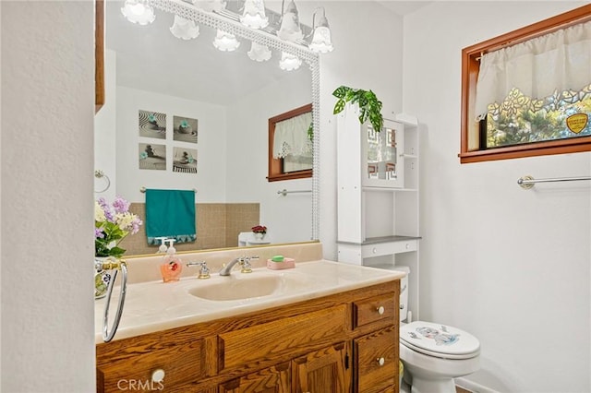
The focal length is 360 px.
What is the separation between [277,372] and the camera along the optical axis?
1.17 m

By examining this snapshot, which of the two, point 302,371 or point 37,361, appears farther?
point 302,371

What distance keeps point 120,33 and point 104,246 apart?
2.85ft

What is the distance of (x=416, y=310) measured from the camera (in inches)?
96.0

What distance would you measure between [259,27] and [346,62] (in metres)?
0.70

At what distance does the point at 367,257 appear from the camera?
83.4 inches

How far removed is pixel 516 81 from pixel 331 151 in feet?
3.66

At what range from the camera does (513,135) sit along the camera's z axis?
82.2 inches

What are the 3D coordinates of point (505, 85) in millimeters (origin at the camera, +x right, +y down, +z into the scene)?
(1227, -650, 2084)

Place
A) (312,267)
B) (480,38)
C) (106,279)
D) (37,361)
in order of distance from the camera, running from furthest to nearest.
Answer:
(480,38) → (312,267) → (106,279) → (37,361)

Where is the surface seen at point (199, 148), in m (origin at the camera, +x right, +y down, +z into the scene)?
(-0.45, -0.22, 1.65)

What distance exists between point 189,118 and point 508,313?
2.02 meters

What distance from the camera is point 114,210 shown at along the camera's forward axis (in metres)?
1.33

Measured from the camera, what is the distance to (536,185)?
192 centimetres

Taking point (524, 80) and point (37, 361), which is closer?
point (37, 361)

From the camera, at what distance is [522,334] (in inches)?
77.9

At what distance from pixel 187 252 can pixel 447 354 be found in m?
1.32

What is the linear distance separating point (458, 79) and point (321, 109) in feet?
3.04

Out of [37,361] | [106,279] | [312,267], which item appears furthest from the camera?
[312,267]

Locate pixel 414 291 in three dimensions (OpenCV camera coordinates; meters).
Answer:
(0.81, 0.65, 2.44)

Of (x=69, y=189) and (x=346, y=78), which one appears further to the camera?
(x=346, y=78)

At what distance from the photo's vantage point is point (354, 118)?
6.63ft

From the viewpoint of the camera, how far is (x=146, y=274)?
1442mm
